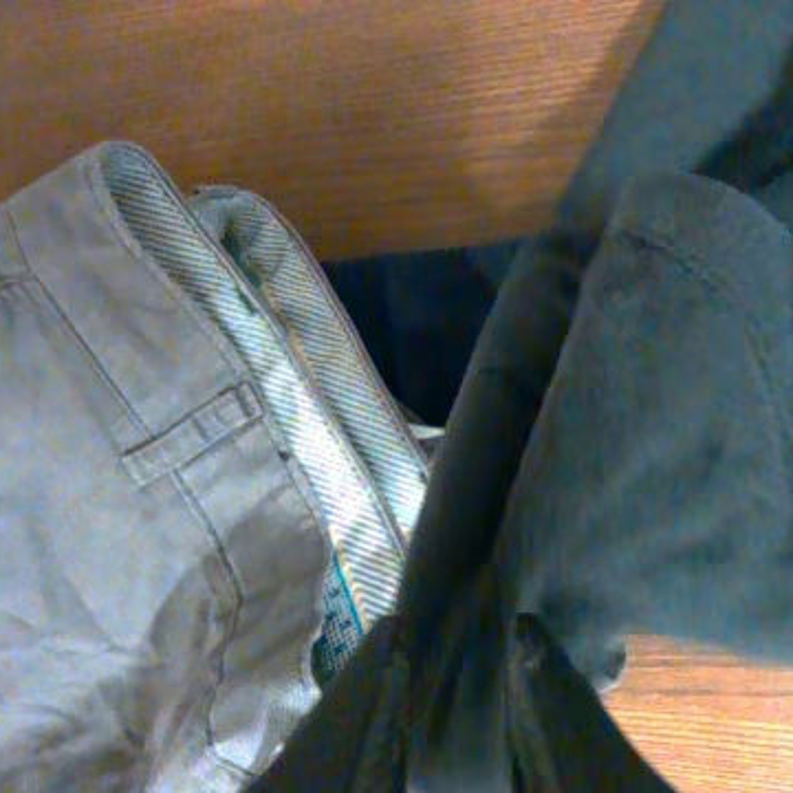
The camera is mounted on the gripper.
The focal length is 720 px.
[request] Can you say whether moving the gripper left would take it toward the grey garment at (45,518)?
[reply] Yep.
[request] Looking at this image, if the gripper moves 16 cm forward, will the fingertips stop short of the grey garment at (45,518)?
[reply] Nope.
